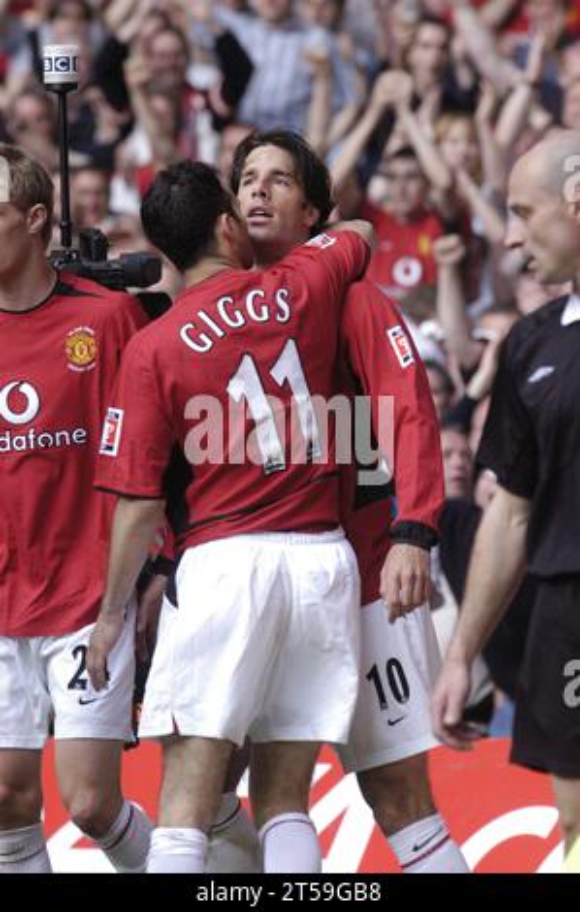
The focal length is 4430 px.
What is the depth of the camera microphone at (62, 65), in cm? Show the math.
Opposite edges: (60, 44), (60, 92)
True size across the line of sight ≈ 14.8 cm
Apparent size = 92 - 44 = 48 px
Depth = focal length · true size / apparent size = 4430 · 14.8 / 48 = 1365.9 cm
